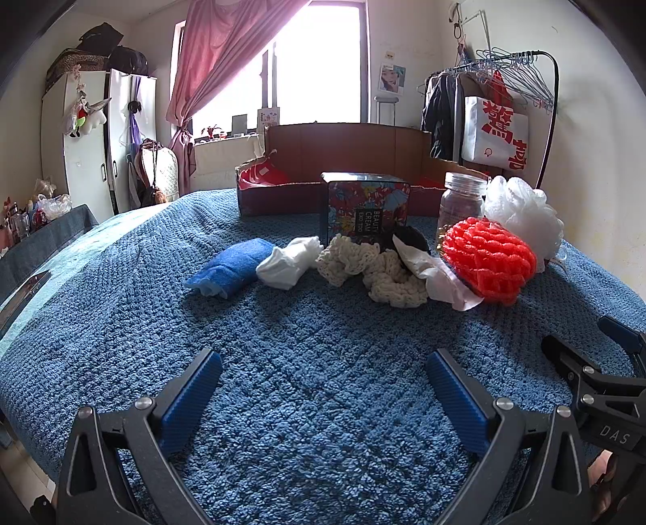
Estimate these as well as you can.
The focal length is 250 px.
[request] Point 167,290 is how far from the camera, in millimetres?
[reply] The camera is 158 millimetres from point 167,290.
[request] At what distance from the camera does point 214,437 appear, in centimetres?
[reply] Looks like 7.3 centimetres.
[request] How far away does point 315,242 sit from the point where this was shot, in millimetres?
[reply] 180 millimetres from the camera.
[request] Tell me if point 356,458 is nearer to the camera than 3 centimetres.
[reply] no
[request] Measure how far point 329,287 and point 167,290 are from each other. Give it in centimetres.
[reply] About 12.0 centimetres, straight-line.
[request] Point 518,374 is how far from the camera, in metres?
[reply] About 0.091 metres.
